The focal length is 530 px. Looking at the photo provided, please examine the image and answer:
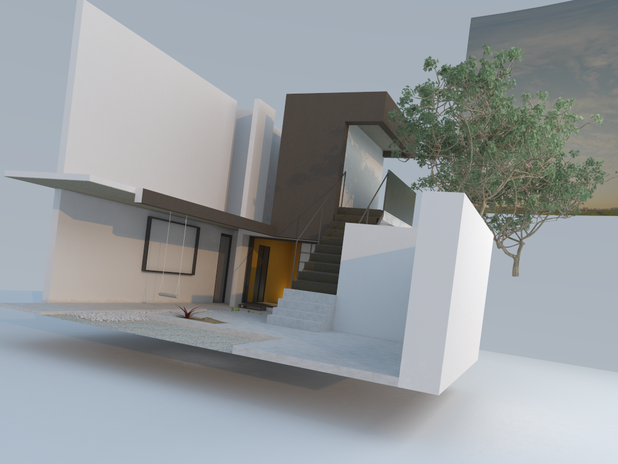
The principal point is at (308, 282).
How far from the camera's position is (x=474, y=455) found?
619 cm

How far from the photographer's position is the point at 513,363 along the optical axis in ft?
51.3

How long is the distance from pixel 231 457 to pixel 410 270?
6239 mm

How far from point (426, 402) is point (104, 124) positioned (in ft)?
27.3

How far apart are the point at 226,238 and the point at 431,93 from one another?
7.91 m

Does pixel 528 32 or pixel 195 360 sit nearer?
pixel 195 360

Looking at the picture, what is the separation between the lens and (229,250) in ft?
51.9

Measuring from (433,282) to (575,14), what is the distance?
69.9 ft

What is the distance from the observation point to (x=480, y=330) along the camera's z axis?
9869mm

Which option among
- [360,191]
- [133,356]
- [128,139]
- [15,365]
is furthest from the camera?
[360,191]

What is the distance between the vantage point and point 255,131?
1475 centimetres

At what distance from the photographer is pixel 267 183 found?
17374mm

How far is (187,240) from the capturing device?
45.4 ft

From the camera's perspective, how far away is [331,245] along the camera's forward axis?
41.4 ft

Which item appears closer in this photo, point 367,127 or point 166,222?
point 166,222

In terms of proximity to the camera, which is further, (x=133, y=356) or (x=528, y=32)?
(x=528, y=32)

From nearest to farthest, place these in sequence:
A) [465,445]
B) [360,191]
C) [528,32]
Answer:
[465,445], [360,191], [528,32]

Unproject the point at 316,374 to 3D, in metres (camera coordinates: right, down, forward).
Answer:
(0.14, 1.73, 9.98)

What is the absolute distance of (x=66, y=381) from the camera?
23.7ft

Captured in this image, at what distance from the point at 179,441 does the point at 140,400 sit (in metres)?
1.56

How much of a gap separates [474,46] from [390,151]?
11.4m

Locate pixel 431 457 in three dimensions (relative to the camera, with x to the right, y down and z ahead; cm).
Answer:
(136, 194, 591)

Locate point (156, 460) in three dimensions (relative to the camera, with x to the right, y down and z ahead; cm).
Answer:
(-138, 162, 483)
